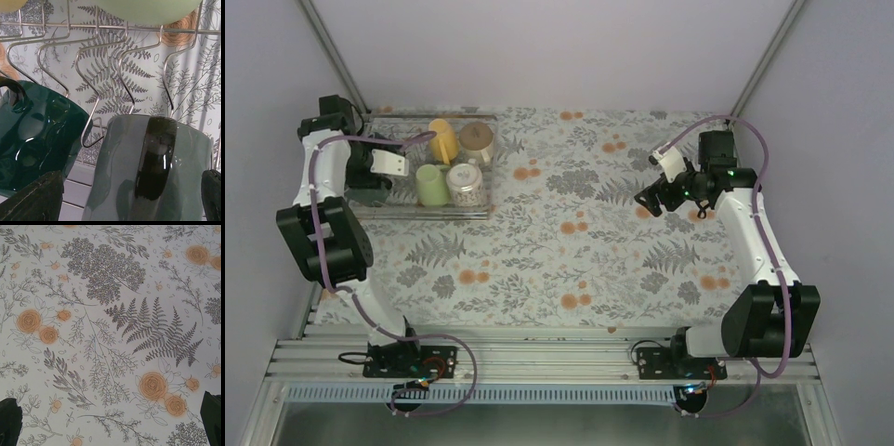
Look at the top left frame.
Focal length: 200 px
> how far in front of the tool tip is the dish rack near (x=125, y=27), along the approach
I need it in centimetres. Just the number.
15.1
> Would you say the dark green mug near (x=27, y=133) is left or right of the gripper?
left
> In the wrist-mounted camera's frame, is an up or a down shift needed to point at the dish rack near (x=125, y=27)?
up
